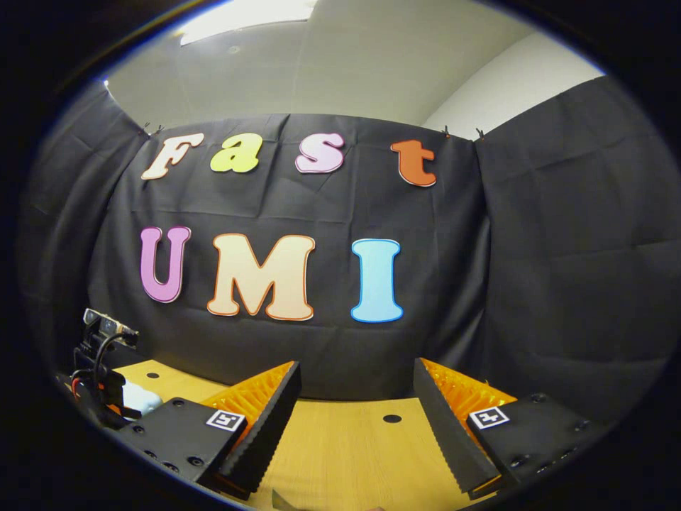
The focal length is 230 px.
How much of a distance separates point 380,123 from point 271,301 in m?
1.013

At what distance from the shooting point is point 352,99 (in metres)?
1.887

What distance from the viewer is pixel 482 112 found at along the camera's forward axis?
1.030 m

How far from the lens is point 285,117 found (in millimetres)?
906

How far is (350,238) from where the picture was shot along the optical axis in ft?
2.548

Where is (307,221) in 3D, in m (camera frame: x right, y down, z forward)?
(-0.115, -0.133, 0.779)

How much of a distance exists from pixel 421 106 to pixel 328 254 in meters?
2.250

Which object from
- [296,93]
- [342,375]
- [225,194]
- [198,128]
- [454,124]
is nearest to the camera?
[342,375]

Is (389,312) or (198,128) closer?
(389,312)

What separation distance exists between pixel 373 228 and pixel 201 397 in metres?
0.932

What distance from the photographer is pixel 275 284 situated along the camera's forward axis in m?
0.716

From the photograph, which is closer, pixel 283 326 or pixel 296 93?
pixel 283 326

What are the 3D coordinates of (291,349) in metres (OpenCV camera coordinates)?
(-0.163, 0.343, 0.672)

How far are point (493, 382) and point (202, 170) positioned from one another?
153.9cm

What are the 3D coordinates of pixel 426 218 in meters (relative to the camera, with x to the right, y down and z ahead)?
(0.323, -0.159, 0.808)

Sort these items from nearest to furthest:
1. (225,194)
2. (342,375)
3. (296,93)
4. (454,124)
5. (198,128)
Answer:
(342,375)
(225,194)
(198,128)
(454,124)
(296,93)

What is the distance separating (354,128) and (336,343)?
1.019 meters

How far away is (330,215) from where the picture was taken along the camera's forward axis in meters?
0.794

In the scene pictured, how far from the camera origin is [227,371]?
64.1 centimetres

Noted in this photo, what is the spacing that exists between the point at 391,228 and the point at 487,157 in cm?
67.8

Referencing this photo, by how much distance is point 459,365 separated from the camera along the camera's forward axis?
0.701 meters

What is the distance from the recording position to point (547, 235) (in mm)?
518

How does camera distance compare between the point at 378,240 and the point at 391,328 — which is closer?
the point at 391,328
